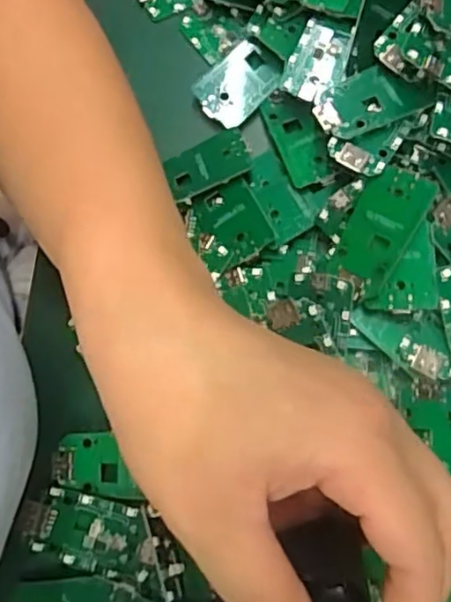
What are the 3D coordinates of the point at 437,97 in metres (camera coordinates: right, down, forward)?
(0.100, -0.096, 0.288)

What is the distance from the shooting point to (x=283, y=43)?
1.044 feet

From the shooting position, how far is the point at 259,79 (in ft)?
1.077

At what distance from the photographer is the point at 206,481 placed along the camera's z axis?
16.0 cm

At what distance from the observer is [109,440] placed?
1.022 ft

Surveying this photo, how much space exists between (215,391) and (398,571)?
6.7 centimetres

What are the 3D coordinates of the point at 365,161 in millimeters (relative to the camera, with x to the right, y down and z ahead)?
(64, -64, 284)

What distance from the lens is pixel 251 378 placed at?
0.163 meters

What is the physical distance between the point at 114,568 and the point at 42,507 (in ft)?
0.143

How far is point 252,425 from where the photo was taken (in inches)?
6.24

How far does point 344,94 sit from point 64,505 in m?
0.233

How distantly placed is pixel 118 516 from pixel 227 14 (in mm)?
261

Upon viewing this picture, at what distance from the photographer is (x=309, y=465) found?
15.9 centimetres

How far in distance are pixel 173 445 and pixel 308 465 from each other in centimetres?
3.4

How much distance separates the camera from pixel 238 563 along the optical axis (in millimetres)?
163

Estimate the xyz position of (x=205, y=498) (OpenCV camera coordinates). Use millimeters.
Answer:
(-4, 48, 160)

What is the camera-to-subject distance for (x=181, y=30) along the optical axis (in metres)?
0.348
